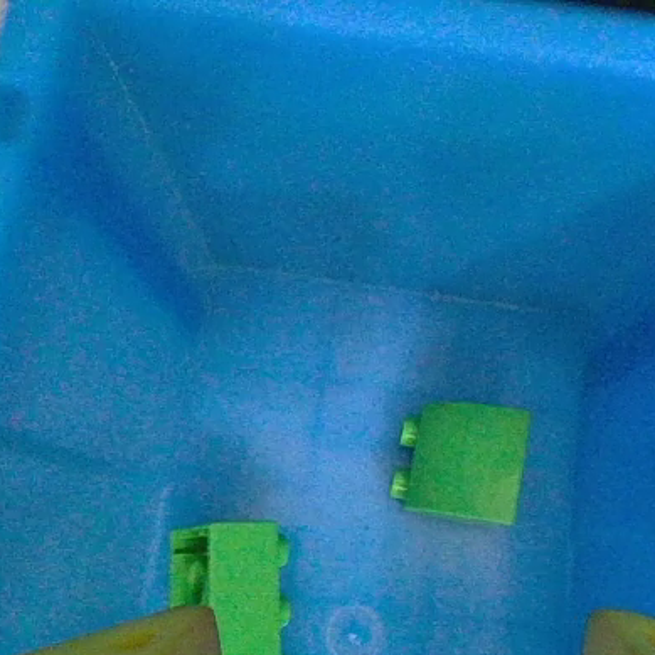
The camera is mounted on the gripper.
### Which way should the gripper move sideways to get away from the blue tray @ (248, 231), left or right?
right

### Looking at this image, is the gripper to the left of the green lego @ (465, 475)? Yes or no?
yes

### Would a 2 in advance along the gripper axis move the fingertips beyond the level of the green lego @ (465, 475)? Yes or no?
no

### Which is it in the photo: is the blue tray @ (248, 231) up or down from the green lego @ (465, 475)?
up

